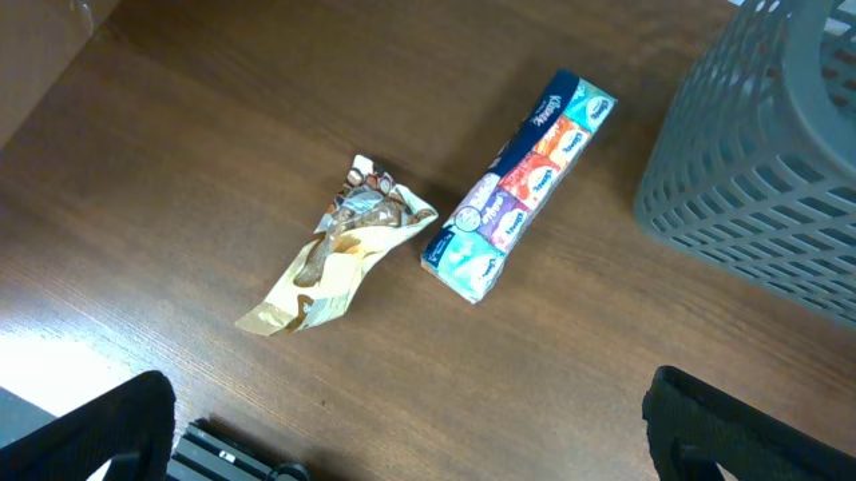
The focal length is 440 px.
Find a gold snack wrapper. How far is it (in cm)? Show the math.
Position in the image: (376, 215)
Edge pixels: (292, 330), (397, 184)
Span in pixels = sqrt((397 - 292)**2 + (330 - 184)**2) = 180 px
Actual span ~ 17.6 cm
Depth = focal length * actual span / span in pixels = 440 * 17.6 / 180 = 43.0 cm
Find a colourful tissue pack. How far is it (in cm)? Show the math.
Position in the image: (471, 246)
Edge pixels: (492, 163), (545, 202)
Span in pixels = sqrt((545 - 492)**2 + (202 - 163)**2) = 66 px
Actual span ~ 6.7 cm
Depth = focal length * actual span / span in pixels = 440 * 6.7 / 66 = 44.7 cm
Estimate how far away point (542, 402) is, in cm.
45.0
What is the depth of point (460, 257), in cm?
41.8
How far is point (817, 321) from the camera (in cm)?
48.0
